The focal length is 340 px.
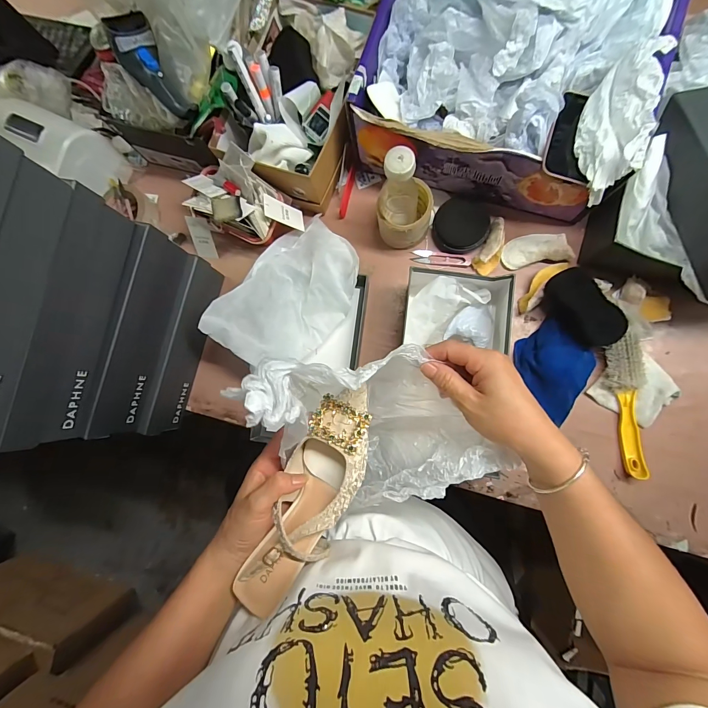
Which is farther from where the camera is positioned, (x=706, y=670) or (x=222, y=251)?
(x=222, y=251)

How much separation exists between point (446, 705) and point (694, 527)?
57.2cm

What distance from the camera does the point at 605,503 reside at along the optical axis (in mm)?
272

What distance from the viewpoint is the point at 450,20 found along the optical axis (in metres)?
0.472

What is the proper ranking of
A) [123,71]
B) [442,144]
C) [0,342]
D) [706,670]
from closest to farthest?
[706,670], [0,342], [442,144], [123,71]

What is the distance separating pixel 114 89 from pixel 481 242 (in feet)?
2.069

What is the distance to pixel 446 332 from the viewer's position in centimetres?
54.3

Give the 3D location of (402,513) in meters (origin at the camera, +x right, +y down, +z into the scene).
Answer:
(0.057, 0.185, 0.394)

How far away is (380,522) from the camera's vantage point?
37.7 cm

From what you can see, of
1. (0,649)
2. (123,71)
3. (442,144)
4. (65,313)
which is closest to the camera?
(65,313)

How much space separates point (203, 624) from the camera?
31.7 centimetres

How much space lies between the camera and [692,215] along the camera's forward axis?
459mm

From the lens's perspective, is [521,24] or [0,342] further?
[521,24]

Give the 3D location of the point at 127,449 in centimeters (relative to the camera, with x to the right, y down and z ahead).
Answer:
(-95.0, 40.1, 144.9)

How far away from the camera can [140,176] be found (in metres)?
0.707

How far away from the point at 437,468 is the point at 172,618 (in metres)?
0.273

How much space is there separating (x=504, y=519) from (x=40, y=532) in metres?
1.723

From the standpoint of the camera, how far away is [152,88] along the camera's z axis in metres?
0.562

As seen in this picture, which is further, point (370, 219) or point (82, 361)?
point (370, 219)

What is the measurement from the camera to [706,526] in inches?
20.00

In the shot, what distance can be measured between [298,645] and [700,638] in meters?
0.295

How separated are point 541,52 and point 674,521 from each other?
70.5 centimetres

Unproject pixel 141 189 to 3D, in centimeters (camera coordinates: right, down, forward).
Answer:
(-42.3, -32.9, 69.0)
